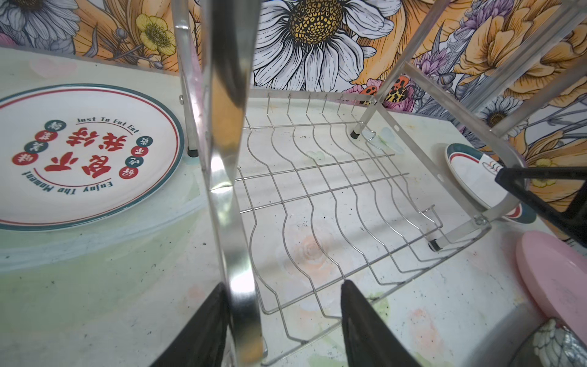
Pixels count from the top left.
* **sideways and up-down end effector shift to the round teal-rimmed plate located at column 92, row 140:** 0.237 meters to the left, 0.012 meters up
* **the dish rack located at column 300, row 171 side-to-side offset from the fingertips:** 0.020 meters to the right
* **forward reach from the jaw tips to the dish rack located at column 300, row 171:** 0.227 meters
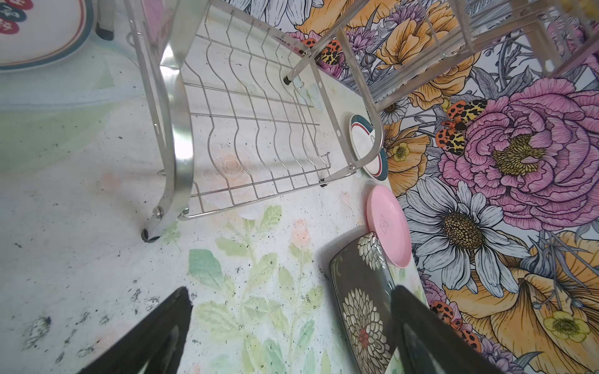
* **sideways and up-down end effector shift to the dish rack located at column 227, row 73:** 0.109 meters to the left, 0.080 meters up
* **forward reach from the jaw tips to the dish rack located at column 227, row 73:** 0.328 meters
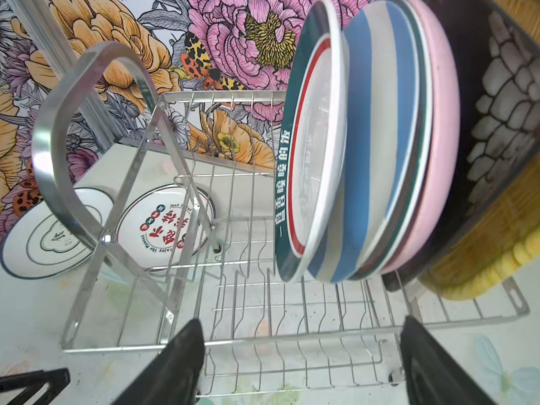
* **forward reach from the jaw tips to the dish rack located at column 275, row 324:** 0.248 meters
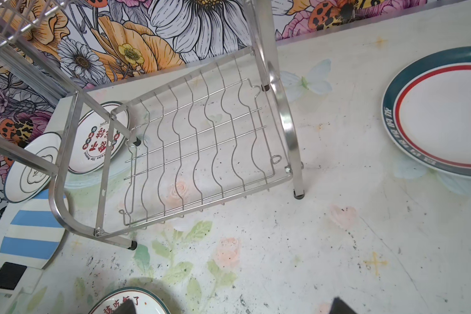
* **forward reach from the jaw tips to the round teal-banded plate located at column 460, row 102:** 0.261 meters
